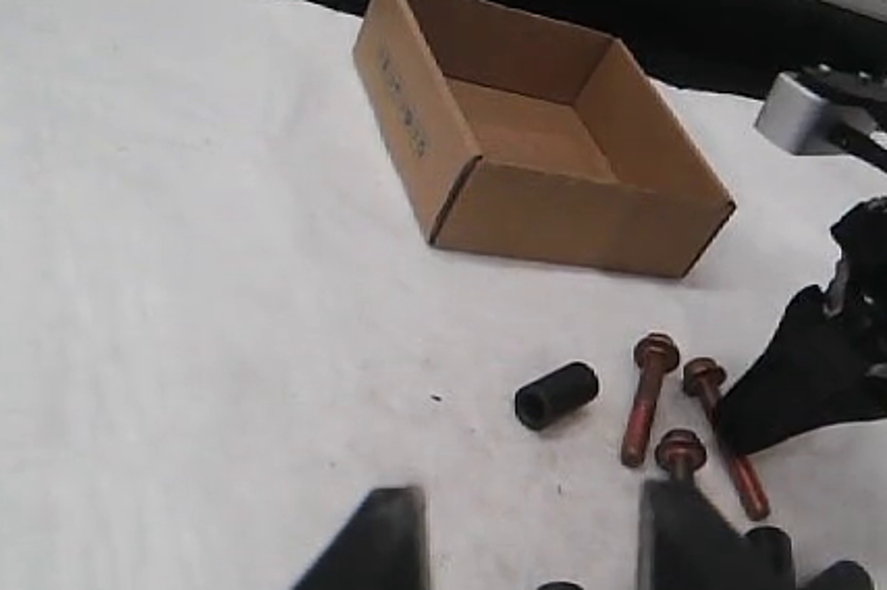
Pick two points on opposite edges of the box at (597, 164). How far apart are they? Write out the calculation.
Actual size ~ 18.7 cm
Edge pixels: (366, 93), (733, 206)
Size in pixels = sqrt((733 - 366)**2 + (206 - 93)**2) = 384 px
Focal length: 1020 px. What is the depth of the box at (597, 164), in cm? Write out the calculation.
Distance = focal length * actual size / size in pixels = 1020 * 18.7 / 384 = 49.7 cm
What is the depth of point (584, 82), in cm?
60.1
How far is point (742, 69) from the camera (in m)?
0.817
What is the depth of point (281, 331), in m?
0.362
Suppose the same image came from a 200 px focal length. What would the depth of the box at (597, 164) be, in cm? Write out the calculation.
Distance = focal length * actual size / size in pixels = 200 * 18.7 / 384 = 9.7 cm
